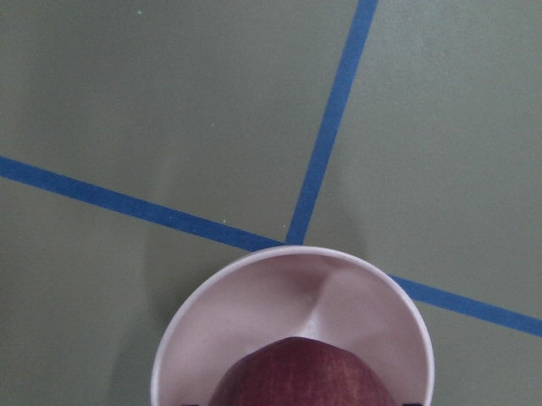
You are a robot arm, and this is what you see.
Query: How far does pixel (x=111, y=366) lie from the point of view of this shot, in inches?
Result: 8.5in
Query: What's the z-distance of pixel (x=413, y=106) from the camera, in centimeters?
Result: 21.5cm
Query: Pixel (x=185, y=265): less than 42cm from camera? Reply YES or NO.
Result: YES
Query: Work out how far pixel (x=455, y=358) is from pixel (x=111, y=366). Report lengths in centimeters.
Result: 19.9cm
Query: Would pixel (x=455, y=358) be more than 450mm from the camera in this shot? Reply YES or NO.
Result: NO
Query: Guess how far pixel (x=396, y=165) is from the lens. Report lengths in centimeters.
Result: 21.8cm
